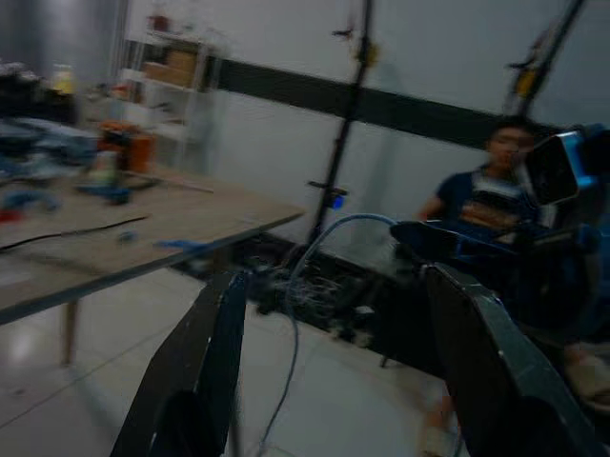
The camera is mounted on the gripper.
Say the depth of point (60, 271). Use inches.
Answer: 16.4 in
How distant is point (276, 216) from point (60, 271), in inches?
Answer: 18.8 in
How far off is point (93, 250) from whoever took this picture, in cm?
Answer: 48.1 cm
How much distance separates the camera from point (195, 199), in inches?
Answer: 32.3 in
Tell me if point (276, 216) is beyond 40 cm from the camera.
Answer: yes
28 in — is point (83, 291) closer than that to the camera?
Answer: yes
